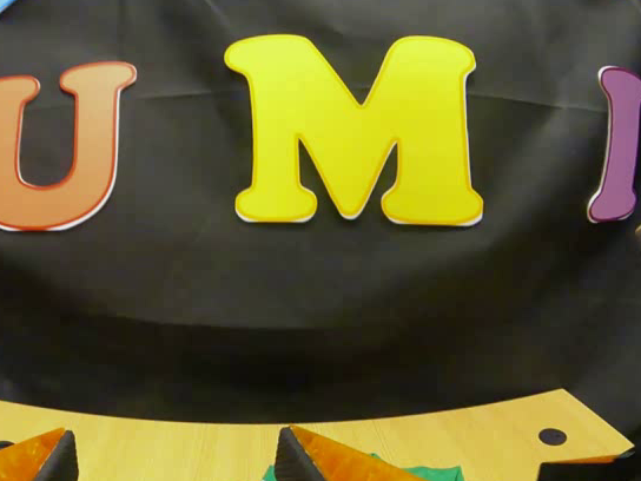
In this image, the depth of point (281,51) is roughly 0.448 m.
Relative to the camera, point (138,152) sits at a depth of 0.426 m.
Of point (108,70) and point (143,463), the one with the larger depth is point (108,70).
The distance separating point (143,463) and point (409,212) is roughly 0.490 m.
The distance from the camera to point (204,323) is 0.473 m.
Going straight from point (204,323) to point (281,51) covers 0.426 m.
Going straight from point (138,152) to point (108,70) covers 0.147 m.
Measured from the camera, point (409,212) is 0.506 m away.
